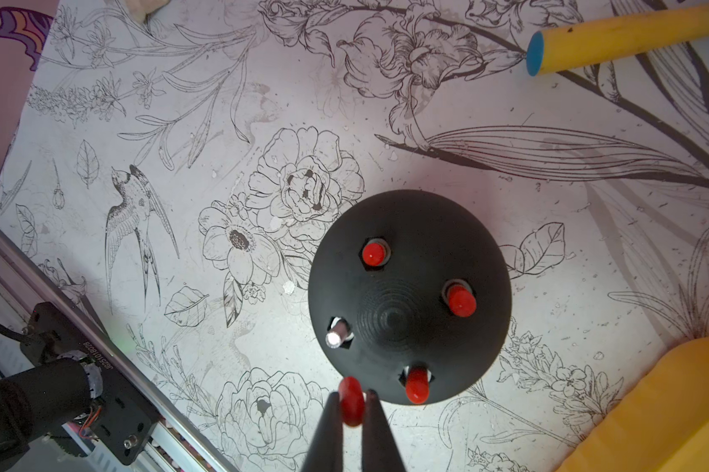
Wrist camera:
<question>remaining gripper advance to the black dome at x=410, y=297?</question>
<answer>3.8 centimetres.</answer>
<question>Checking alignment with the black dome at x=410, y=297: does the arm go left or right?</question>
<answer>Right.</answer>
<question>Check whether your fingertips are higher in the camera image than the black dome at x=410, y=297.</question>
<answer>No.</answer>
